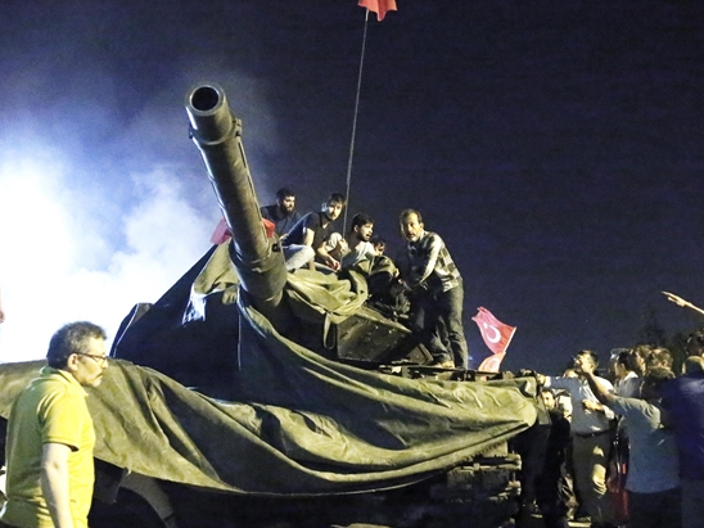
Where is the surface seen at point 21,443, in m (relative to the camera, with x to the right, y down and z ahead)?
(-1.45, 0.79, 3.91)

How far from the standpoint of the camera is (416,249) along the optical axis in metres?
8.68

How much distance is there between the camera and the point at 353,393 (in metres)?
6.64

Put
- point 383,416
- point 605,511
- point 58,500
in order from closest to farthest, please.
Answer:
point 58,500 < point 383,416 < point 605,511

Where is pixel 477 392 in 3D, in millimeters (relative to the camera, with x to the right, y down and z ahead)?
(959, 984, 6892)

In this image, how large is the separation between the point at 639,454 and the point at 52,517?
4907mm

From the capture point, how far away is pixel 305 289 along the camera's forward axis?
7374 millimetres

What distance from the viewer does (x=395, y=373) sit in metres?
7.36

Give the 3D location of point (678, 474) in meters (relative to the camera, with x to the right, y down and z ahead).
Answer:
(2.37, 1.53, 6.57)

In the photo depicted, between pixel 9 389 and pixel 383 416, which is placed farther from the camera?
pixel 383 416

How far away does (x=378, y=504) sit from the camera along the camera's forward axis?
672 cm

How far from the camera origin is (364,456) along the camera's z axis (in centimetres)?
641

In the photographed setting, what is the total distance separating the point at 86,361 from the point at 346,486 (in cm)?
272

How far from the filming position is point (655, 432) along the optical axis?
7.03 meters

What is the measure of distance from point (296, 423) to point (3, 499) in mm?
1993

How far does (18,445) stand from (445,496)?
3.56m

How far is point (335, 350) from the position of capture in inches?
288

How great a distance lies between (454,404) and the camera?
22.0ft

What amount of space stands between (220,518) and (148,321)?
1966 mm

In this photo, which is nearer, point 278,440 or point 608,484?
point 278,440

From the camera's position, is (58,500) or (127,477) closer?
(58,500)

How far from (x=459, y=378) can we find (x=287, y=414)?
1674 mm

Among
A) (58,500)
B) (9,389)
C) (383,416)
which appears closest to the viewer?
(58,500)
